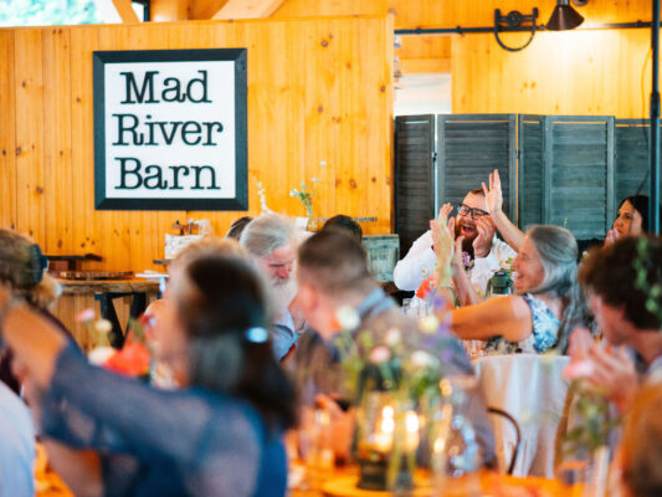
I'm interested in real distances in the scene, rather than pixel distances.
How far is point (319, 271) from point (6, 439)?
0.90m

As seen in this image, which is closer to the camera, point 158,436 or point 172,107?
point 158,436

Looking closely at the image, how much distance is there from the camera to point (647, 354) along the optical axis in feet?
7.74

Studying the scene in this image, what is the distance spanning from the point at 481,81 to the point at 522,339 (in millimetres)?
6145

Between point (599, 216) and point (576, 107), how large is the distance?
1.66 metres

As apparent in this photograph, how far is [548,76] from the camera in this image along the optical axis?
29.3ft

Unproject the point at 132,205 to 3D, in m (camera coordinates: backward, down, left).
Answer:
(-7.21, -0.34, 1.59)

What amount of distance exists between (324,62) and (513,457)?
4.88 metres

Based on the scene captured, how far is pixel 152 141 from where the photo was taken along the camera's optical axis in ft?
23.5

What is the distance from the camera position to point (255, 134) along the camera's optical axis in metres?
7.10

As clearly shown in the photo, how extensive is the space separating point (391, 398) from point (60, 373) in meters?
0.72

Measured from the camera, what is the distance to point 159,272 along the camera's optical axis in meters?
6.90

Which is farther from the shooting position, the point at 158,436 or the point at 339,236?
the point at 339,236

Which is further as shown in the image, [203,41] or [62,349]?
[203,41]

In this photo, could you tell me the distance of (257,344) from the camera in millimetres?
1570

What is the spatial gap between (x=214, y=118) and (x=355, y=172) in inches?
47.3

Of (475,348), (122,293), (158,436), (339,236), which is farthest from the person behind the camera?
(122,293)

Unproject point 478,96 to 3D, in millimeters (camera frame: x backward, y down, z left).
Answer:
(-9033, -1530, -1486)

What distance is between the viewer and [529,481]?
2.18 meters

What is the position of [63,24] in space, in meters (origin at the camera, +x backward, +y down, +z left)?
(-7.84, -1.95, 2.33)

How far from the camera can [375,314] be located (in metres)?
2.39

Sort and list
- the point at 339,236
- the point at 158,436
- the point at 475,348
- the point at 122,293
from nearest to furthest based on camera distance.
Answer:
1. the point at 158,436
2. the point at 339,236
3. the point at 475,348
4. the point at 122,293

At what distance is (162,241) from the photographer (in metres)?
7.21
